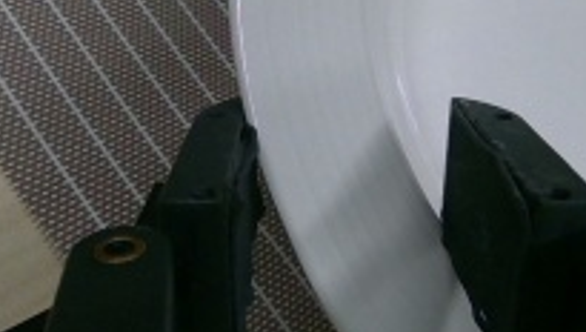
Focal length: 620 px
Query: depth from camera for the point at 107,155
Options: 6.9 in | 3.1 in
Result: 6.9 in
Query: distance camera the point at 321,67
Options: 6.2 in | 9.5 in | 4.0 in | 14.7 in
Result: 4.0 in
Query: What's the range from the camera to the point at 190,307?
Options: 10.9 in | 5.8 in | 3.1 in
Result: 3.1 in
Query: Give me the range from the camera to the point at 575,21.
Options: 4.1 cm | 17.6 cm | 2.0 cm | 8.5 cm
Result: 17.6 cm
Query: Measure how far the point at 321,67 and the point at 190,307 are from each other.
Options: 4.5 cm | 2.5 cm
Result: 4.5 cm
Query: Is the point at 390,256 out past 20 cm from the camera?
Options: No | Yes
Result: No
